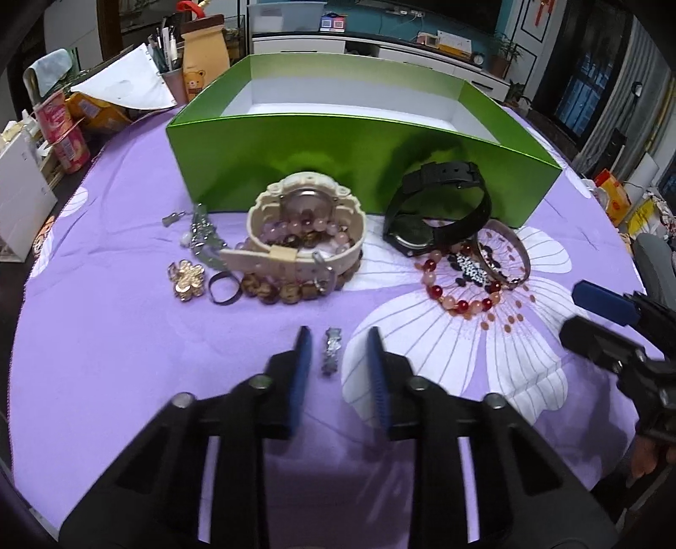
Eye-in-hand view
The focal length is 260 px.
### camera to pixel 154,350 longer than camera to pixel 211,180?
No.

### Quick one: depth of pixel 369,380? Tell me briefly.
121 mm or so.

### Quick one: pixel 495,121 or pixel 363,223, which is farther out from the camera? Tell me briefly.
Pixel 495,121, by depth.

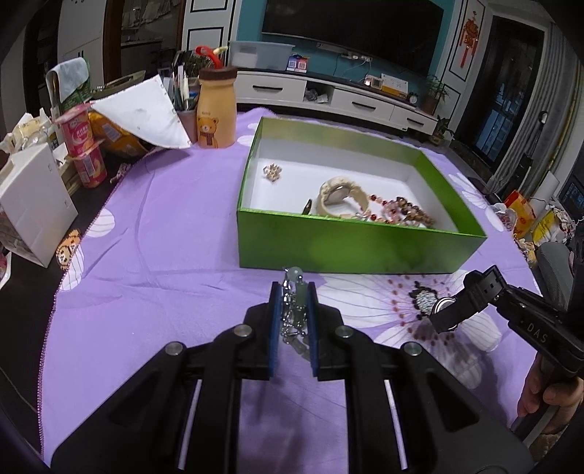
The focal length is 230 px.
### camera to pixel 297,322 longer than camera to pixel 384,138?
No.

### Quick one: depth of pixel 245,131? Tell me briefly.
414 mm or so.

### Quick one: pixel 284,384 or pixel 106,163, which is farther out from the camera? Tell me briefly.
Pixel 106,163, by depth.

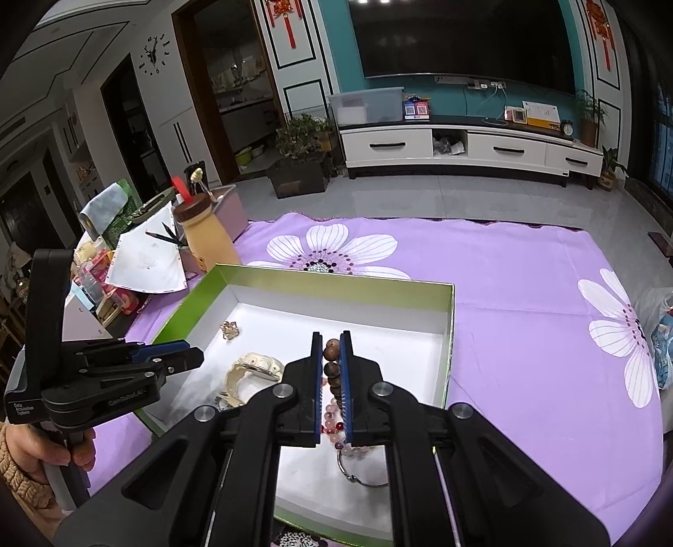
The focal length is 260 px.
### camera to pixel 356,203 longer than camera to pixel 221,75?
No.

### Quick one: depth of pixel 277,373? Tell me briefly.
221 mm or so.

### Quick one: pixel 373,264 or pixel 241,86, which is farther out from the camera? Tell me briefly.
Pixel 241,86, by depth.

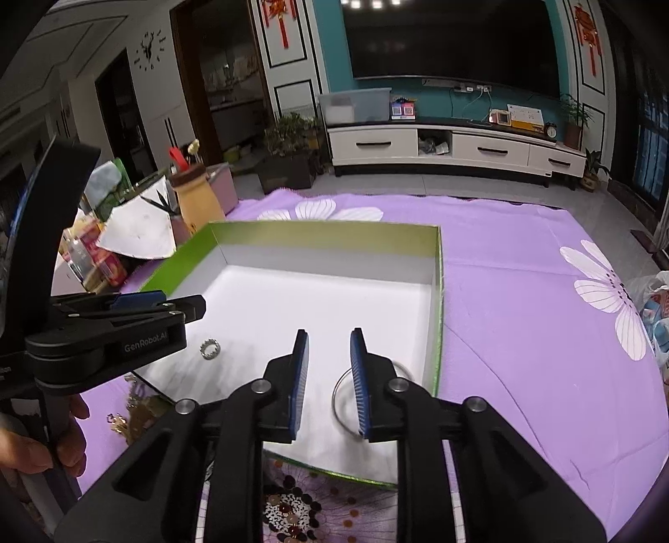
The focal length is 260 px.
### camera to pixel 471,346 longer than camera to pixel 334,318?
No.

### Quick one: depth of pixel 392,209? Tell me briefly.
404 mm or so.

### Quick one: pixel 520,395 or pixel 315,152, which is farther out from the camera? Tell me briefly.
Pixel 315,152, by depth.

